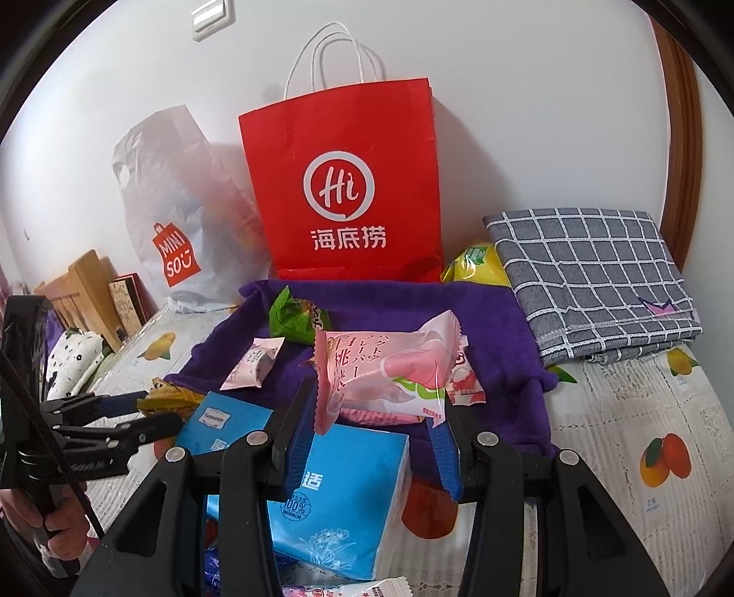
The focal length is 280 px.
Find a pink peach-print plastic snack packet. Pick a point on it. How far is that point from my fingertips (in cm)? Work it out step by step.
Where the fingertips would meet: at (375, 390), depth: about 12.9 cm
Pink peach-print plastic snack packet: at (378, 372), depth: about 10.1 cm
Ahead = object depth - fingertip depth = 10.1 - 12.9 = -2.8 cm
Right of the fingertips: about 0.1 cm
Down from the fingertips: about -1.5 cm
Straight-line distance = sqrt(ahead^2 + right^2 + down^2) = sqrt((-2.8)^2 + 0.1^2 + (-1.5)^2) = 3.2 cm
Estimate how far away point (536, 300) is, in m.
0.26
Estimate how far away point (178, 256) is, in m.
0.35
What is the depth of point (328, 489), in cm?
12.2
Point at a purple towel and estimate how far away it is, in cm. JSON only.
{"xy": [503, 349], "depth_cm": 24.6}
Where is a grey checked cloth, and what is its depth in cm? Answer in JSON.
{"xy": [595, 278], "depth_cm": 28.0}
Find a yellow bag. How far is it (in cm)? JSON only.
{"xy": [480, 266], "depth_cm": 33.2}
